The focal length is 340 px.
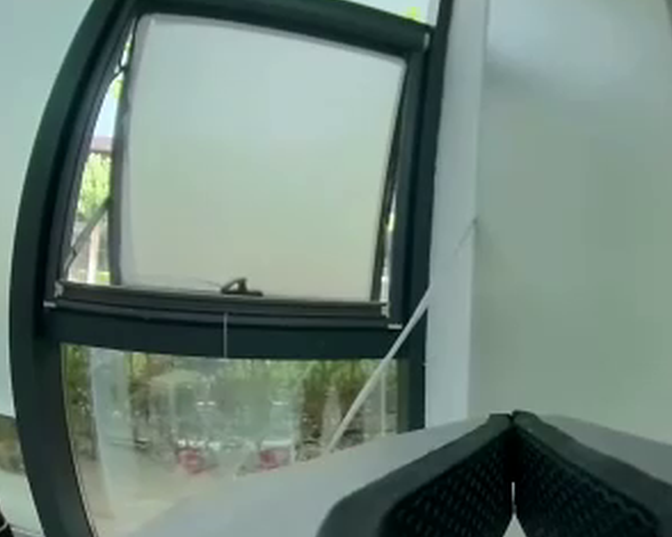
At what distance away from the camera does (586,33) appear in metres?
0.280

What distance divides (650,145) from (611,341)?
7.50 inches

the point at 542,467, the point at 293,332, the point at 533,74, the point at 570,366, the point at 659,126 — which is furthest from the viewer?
the point at 293,332

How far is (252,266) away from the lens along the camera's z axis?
0.972 m

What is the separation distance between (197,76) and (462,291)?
0.907 meters

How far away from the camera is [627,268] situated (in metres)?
0.227

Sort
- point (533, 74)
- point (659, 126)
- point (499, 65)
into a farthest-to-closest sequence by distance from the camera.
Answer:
1. point (499, 65)
2. point (533, 74)
3. point (659, 126)

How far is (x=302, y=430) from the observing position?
930 millimetres

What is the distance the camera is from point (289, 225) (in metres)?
0.968

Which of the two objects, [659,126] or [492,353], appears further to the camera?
[492,353]

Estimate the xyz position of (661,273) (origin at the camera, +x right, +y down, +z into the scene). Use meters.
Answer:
(0.250, 0.008, 0.189)

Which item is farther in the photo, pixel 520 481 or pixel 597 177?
pixel 597 177

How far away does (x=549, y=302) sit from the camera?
34.2 centimetres

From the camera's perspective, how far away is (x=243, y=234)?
96.8 centimetres

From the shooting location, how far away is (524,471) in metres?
0.088

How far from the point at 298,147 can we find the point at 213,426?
751 mm

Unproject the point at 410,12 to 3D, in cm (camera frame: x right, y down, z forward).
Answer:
(16.5, -80.6, 93.3)

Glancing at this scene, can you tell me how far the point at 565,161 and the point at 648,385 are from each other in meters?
0.265

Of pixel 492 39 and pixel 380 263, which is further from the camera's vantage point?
pixel 380 263

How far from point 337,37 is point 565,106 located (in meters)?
0.778

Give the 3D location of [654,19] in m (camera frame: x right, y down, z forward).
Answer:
(0.270, -0.245, 0.179)

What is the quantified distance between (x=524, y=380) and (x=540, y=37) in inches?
19.65

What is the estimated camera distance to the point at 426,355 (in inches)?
31.12
